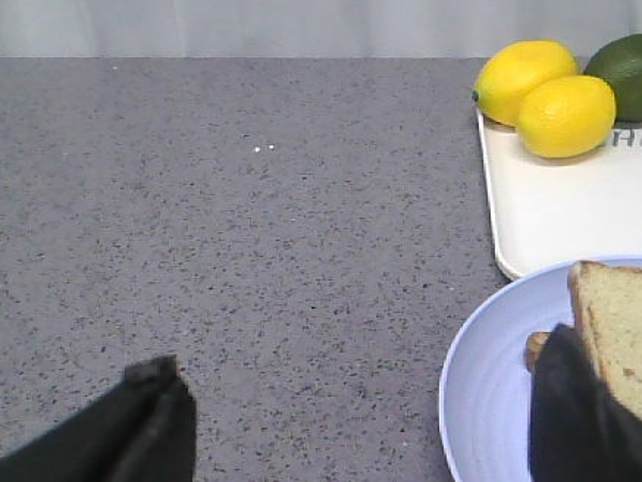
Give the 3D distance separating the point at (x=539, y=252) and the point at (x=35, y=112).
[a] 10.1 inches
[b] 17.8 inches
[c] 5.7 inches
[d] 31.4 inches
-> b
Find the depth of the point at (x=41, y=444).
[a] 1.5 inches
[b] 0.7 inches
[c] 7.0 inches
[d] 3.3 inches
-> d
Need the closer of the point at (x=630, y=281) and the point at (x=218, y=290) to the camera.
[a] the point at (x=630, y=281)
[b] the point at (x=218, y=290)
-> a
